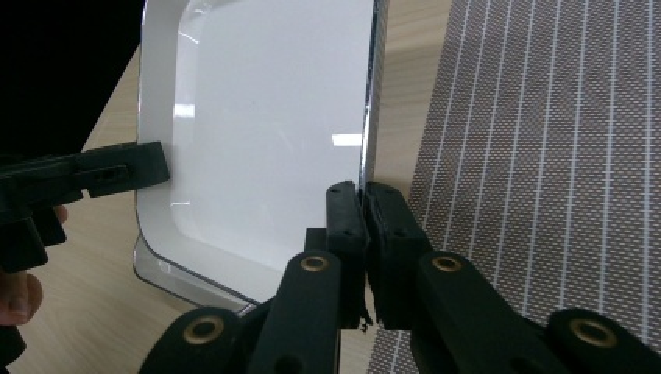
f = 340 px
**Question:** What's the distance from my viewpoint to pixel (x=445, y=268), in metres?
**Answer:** Roughly 0.067 m.

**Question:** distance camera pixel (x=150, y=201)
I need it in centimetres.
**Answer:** 19.7 cm from the camera.

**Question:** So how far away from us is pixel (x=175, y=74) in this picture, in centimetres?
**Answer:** Around 20.2 cm.

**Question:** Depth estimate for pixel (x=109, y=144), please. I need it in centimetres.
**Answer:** Maybe 44.6 cm.

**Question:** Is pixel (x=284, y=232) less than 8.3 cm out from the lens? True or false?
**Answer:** False

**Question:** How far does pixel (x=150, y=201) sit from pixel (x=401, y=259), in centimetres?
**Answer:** 17.2 cm

